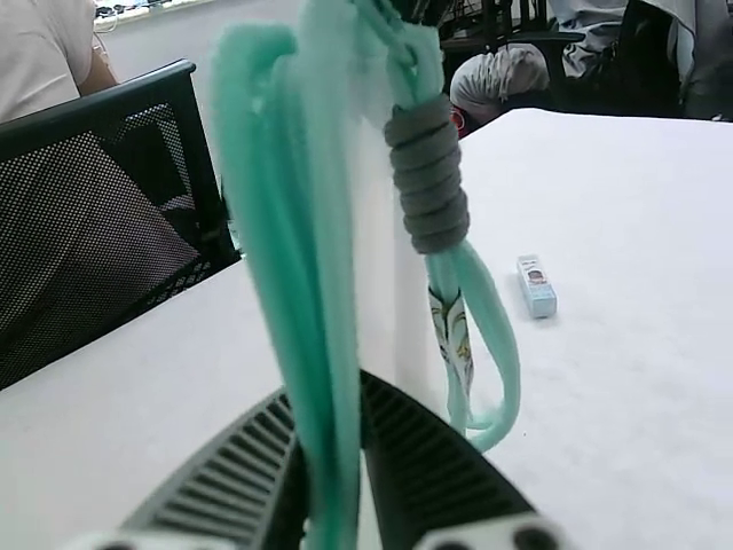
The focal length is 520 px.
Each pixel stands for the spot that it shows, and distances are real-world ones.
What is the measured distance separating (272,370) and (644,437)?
222 mm

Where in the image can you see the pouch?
[288, 229]

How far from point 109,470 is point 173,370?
0.082 meters

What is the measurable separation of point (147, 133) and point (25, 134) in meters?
0.120

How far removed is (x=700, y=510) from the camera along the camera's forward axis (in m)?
0.205

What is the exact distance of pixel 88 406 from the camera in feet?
1.238

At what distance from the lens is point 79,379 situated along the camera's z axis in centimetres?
40.8

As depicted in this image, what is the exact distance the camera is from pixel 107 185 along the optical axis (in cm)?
55.6

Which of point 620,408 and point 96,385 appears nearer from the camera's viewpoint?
point 620,408

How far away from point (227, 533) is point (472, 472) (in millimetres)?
43

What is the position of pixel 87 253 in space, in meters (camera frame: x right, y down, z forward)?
(-0.309, -0.026, 0.574)

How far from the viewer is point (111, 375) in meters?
0.400

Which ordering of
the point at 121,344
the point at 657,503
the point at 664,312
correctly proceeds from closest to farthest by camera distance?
the point at 657,503 → the point at 664,312 → the point at 121,344

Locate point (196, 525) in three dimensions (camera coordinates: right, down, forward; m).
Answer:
(-0.027, 0.040, 0.083)

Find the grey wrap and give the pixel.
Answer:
(426, 172)

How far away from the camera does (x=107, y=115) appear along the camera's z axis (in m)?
0.514

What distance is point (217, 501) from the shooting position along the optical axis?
0.287 feet

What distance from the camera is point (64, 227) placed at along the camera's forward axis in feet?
1.785

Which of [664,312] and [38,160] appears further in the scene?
[38,160]
